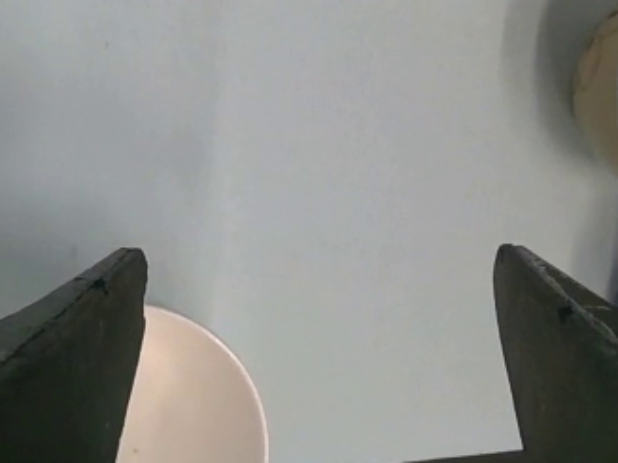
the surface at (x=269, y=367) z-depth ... 324 mm
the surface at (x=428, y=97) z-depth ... 336 mm
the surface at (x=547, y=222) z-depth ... 382 mm
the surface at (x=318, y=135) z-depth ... 314 mm
